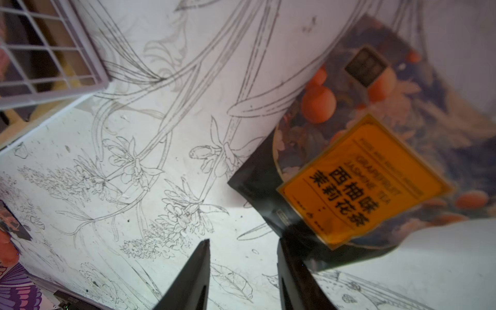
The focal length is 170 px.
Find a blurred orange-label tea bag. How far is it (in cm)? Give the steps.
Pixel: (362, 174)
Opposite edges: (296, 96), (434, 226)
Apparent span = sqrt((434 - 296)**2 + (226 - 96)**2) = 190 px
Real span ~ 7.4 cm
Distance from the camera = focal length * real span / apparent span = 170 * 7.4 / 190 = 6.6 cm
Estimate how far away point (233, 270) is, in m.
0.137
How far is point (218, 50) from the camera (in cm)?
7.3
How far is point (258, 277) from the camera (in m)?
0.130
